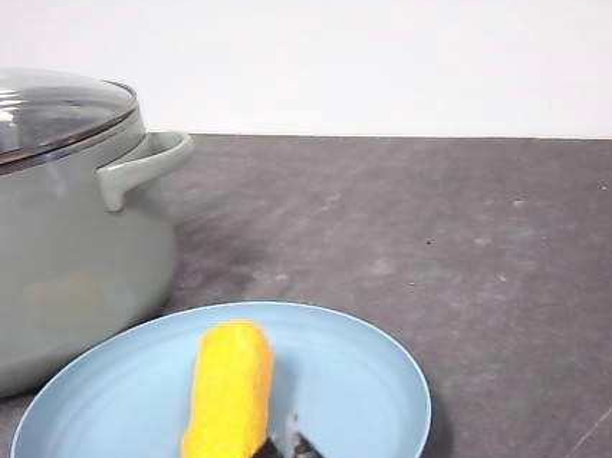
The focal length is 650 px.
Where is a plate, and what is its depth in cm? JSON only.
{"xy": [362, 379], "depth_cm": 35.7}
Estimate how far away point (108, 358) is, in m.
0.375
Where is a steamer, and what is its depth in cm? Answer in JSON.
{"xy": [5, 259], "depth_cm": 32.6}
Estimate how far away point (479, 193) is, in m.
0.589
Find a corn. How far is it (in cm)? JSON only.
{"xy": [226, 412], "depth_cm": 29.8}
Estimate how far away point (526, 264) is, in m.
0.464
